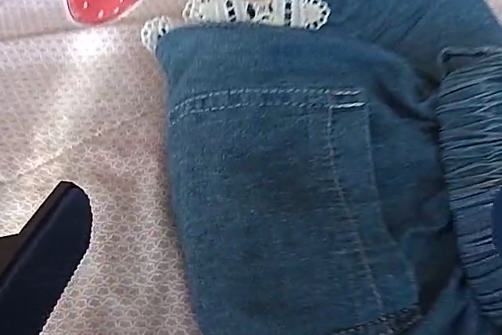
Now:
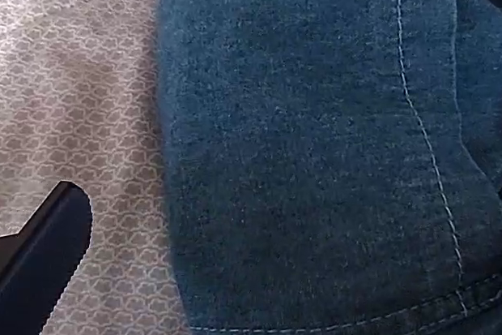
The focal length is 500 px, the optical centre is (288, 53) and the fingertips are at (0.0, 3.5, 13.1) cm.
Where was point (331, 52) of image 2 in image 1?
[285, 169]
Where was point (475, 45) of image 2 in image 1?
[388, 151]
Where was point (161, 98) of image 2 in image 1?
[176, 205]
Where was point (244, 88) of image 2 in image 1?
[230, 199]
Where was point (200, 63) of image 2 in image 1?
[200, 183]
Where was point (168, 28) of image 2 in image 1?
[176, 158]
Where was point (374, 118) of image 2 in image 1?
[316, 211]
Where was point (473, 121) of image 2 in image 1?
[392, 203]
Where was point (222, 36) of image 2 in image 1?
[213, 165]
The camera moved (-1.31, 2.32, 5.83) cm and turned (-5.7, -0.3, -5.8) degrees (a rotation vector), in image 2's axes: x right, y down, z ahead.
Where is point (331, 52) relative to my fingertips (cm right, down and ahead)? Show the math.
Match in image 1: (285, 169)
Lens distortion: small
Corrected for the turn = (285, 169) rotated by (5.7, 0.3, 5.8) degrees = (279, 117)
Shift in y = 117 - 52 = 65 px
Pixels from centre = 117 - 53 = 64 px
Depth = (focal length * move down - pixels from centre * move ahead) / shift = (500 * 2.32 - 64 * 5.83) / 65 = (1160 - 373.12) / 65 = 786.88 / 65 = 12.1 cm
Right of the camera = (x - centre x) * depth / focal length = (331 - 288) * 12.1 / 500 = 1.0 cm
Down from the camera = (y - centre y) * depth / focal length = (52 - 53) * 12.1 / 500 = 0.0 cm
From the fingertips = (right, down, depth) - fingertips = (1.0, 0.0, 12.1) - (0.0, 3.5, 13.1) = (1.0, -3.5, -1.0) cm
Would closing now pinch that exact spot? no
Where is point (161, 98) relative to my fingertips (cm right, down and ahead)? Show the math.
Match in image 1: (176, 205)
Lens distortion: too large to triangulate
Depth: about 12.7 cm
Right of the camera = (x - centre x) * depth / focal length = (161 - 288) * 12.7 / 500 = -3.2 cm
Down from the camera = (y - centre y) * depth / focal length = (98 - 53) * 12.7 / 500 = 1.1 cm
From the fingertips = (right, down, depth) - fingertips = (-3.2, 1.1, 12.7) - (0.0, 3.5, 13.1) = (-3.2, -2.4, -0.4) cm
Would closing now pinch that exact spot? no
